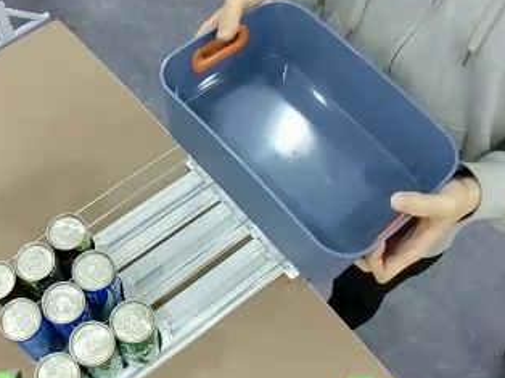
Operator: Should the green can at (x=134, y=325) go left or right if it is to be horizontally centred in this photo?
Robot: right
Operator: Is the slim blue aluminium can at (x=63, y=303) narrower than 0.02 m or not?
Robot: no
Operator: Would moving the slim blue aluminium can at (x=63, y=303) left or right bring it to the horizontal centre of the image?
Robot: right
